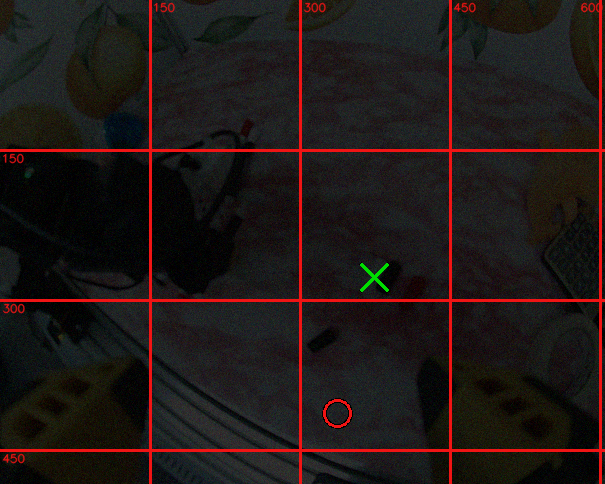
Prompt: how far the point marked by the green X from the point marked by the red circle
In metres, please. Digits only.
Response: 0.157

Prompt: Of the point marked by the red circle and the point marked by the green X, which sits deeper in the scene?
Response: point marked by the green X

